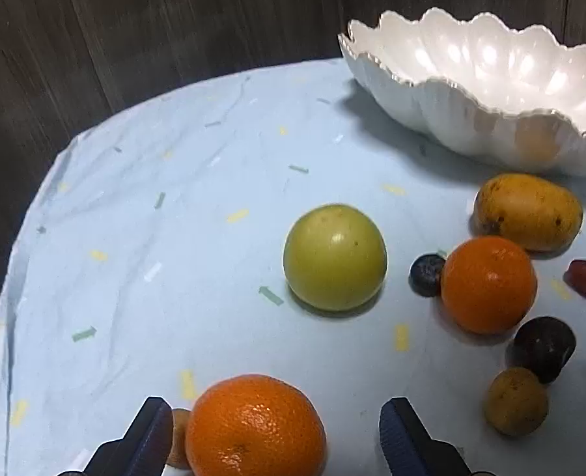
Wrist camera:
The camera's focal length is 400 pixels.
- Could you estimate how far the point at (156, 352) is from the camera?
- 17.7 centimeters or so.
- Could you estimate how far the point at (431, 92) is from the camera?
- 21.5 centimeters or so.
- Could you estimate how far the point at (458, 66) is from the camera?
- 37.7 centimeters or so.
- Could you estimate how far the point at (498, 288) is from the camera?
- 15.0 centimeters or so.
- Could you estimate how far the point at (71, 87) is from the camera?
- 40.9 centimeters or so.
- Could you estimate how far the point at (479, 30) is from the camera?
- 37.2 centimeters or so.
